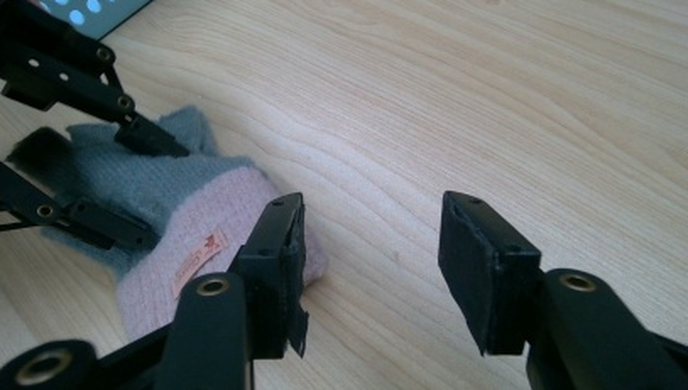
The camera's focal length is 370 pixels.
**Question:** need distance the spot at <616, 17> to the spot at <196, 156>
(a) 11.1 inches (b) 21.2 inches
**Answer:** (a)

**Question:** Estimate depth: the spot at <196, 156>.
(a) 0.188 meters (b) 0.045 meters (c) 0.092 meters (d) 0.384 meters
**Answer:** (a)

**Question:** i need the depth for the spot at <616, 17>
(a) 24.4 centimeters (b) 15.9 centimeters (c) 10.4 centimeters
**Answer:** (a)

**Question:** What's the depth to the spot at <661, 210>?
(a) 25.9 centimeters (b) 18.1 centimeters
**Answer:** (b)

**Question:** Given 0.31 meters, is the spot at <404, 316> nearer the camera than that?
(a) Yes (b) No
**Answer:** (a)

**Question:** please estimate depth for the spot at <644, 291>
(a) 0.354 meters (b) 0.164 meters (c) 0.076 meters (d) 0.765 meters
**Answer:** (b)

